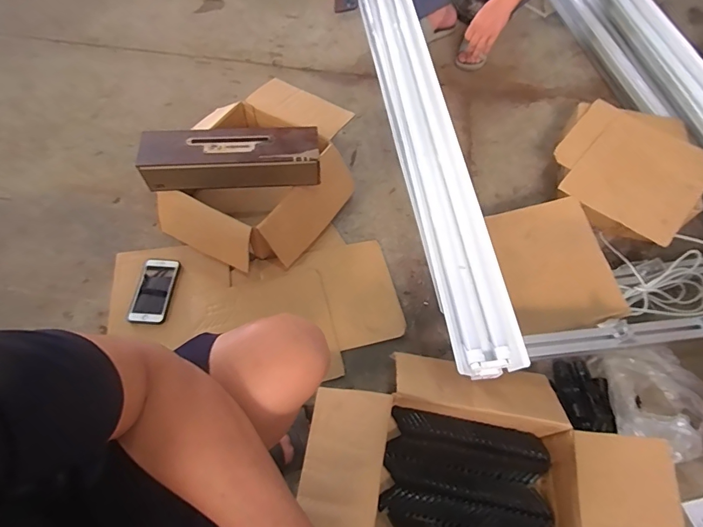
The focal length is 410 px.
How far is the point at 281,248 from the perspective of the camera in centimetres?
95.2

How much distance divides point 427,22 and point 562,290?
104.4cm

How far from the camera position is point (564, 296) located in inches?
34.95

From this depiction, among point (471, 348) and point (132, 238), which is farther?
point (132, 238)

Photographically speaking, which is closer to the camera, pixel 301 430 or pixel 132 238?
pixel 301 430

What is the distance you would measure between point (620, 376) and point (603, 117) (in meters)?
0.670

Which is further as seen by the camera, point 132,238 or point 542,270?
point 132,238

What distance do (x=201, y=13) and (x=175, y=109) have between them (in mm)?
472

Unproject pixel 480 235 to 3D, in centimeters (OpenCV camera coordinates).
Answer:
(26.4, -5.8, 83.7)

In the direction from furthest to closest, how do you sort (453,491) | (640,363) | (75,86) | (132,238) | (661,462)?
(75,86) > (132,238) > (640,363) > (453,491) > (661,462)

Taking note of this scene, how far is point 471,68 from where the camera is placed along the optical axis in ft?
4.446

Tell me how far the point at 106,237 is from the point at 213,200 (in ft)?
0.915

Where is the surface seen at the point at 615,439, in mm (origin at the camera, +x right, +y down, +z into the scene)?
(428, 285, 663)

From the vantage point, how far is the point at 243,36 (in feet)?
4.527

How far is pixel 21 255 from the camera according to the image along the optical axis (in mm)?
1039

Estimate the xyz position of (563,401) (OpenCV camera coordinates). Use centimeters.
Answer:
(42.7, 27.8, 82.3)

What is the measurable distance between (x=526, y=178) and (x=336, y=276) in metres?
0.627

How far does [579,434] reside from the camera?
69.1cm

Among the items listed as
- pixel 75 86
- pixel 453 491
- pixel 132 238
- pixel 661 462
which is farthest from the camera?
pixel 75 86

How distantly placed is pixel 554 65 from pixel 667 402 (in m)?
1.174

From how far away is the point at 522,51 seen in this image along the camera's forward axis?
4.797 feet

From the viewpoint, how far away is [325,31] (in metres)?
1.446

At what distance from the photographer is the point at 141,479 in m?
0.560
